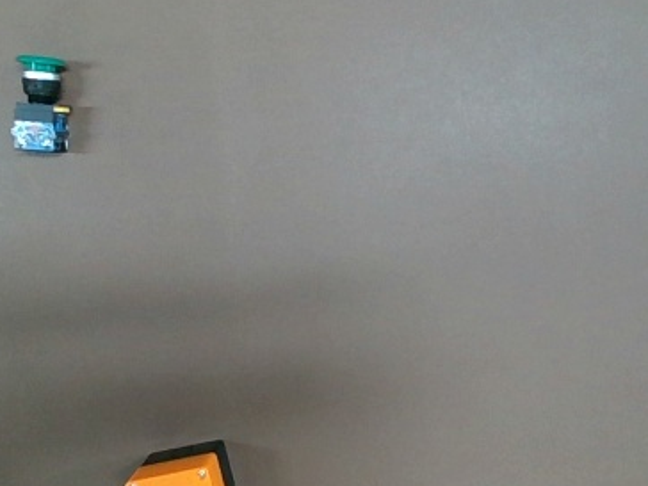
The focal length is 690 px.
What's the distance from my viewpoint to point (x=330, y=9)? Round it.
58 centimeters
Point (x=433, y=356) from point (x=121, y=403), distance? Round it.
29 centimeters
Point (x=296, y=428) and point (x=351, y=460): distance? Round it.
6 centimeters
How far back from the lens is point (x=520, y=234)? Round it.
59 centimeters
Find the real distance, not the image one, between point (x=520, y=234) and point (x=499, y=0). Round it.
20 centimeters
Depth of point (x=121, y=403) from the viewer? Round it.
63 centimeters
